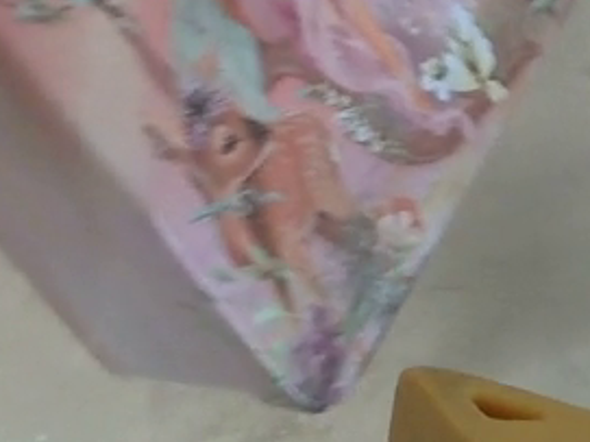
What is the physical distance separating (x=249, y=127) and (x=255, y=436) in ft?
0.457

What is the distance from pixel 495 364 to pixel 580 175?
0.405 ft

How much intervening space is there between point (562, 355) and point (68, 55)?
328 mm

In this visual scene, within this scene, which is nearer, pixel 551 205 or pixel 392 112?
pixel 392 112

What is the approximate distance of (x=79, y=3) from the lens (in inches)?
6.90

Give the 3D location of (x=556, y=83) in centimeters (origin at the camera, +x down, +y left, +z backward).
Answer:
(-7.2, -13.3, -46.4)

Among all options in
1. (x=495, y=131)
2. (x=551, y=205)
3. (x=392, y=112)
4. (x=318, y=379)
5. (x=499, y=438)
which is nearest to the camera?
(x=499, y=438)

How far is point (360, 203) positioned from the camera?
0.229m

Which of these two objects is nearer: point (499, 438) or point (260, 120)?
point (499, 438)

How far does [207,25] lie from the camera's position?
0.200 m

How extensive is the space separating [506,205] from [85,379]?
231 millimetres

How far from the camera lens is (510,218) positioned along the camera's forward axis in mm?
421

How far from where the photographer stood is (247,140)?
0.205 metres

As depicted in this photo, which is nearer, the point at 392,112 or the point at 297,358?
the point at 297,358

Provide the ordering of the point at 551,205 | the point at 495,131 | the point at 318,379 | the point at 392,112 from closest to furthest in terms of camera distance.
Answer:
the point at 318,379 < the point at 392,112 < the point at 495,131 < the point at 551,205

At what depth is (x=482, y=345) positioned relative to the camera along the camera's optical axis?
1.300 ft

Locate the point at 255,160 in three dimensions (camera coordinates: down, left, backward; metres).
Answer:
(-0.015, 0.010, -0.206)

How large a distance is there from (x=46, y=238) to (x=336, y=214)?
0.076 meters

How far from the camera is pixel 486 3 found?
0.912 feet

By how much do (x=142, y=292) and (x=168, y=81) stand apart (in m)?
0.055

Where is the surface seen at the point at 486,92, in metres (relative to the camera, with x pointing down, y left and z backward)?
(-0.040, -0.058, -0.271)

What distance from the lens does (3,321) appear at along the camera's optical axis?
0.246 m

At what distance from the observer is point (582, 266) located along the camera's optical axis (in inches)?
18.01
